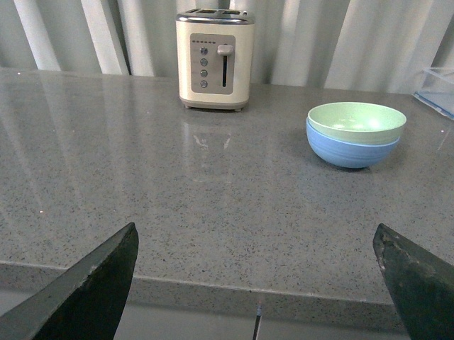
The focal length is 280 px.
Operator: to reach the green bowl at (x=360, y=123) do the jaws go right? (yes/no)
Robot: yes
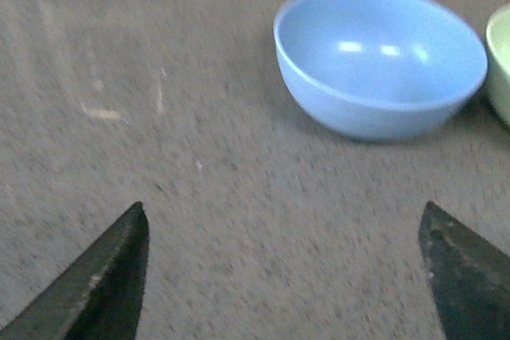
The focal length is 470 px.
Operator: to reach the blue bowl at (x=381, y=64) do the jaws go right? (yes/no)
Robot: yes
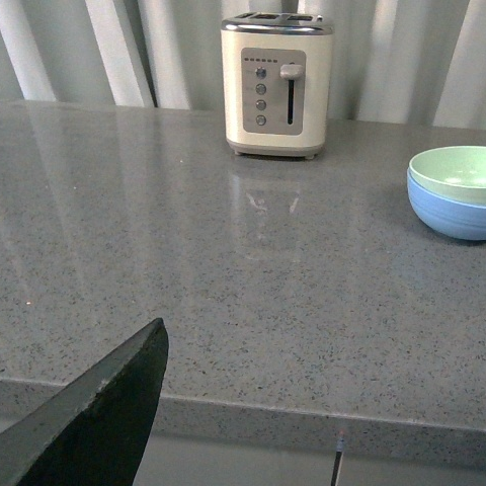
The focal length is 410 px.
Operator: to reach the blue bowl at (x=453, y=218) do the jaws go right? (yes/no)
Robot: yes
